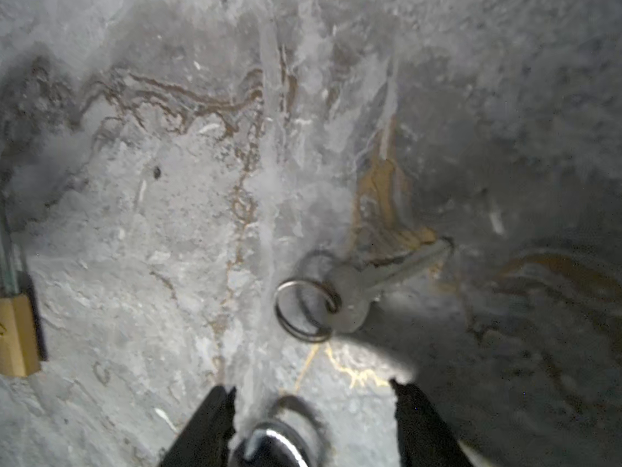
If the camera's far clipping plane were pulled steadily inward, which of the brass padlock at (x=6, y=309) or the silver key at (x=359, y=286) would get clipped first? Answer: The brass padlock.
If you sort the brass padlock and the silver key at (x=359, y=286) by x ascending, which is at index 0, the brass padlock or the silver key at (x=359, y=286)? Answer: The brass padlock.
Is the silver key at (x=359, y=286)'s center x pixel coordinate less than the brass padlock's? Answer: No.
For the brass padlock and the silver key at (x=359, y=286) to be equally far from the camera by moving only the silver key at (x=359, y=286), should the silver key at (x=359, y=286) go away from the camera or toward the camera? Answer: Away from the camera.
